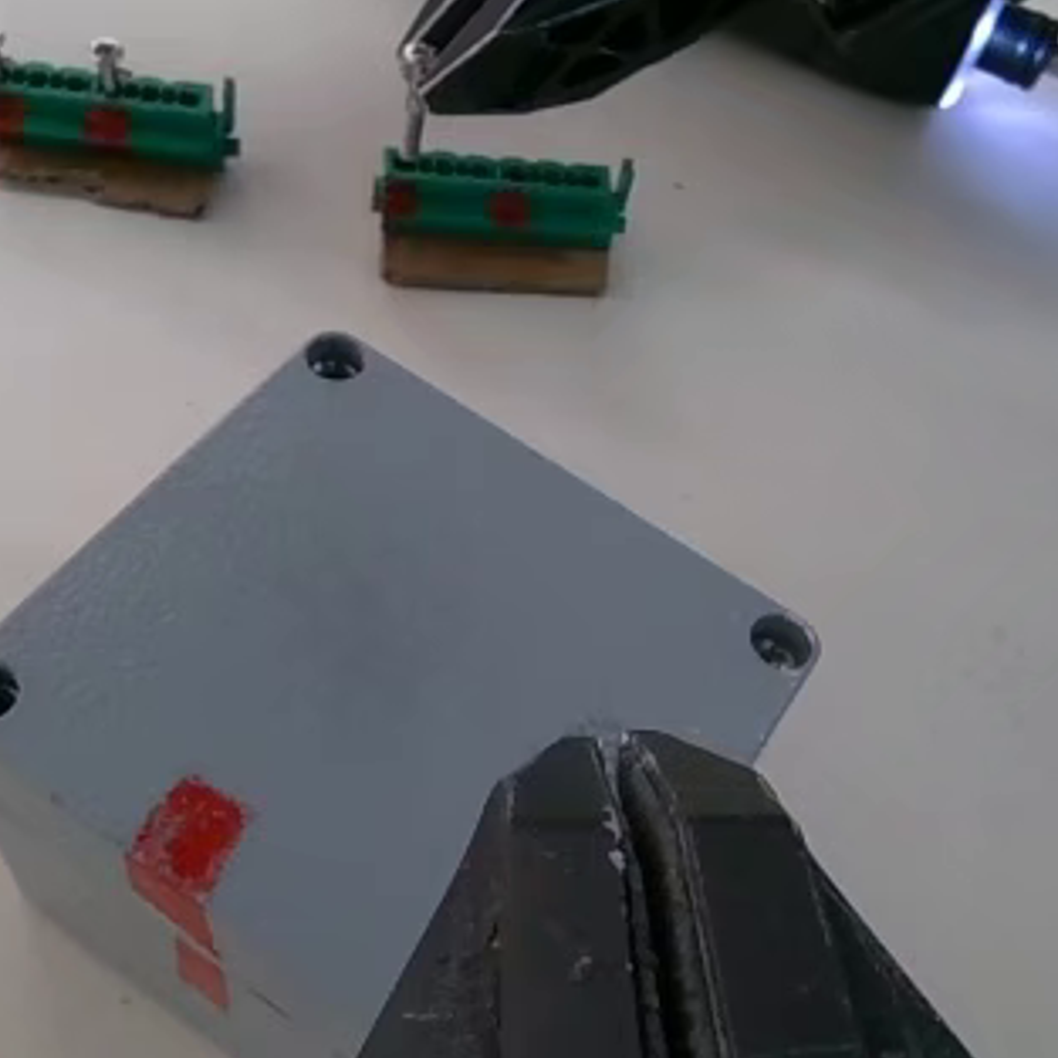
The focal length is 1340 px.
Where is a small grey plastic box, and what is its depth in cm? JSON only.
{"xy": [231, 738], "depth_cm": 14.4}
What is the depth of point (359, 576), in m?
0.156
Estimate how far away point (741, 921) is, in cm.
7.0
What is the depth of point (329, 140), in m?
0.277
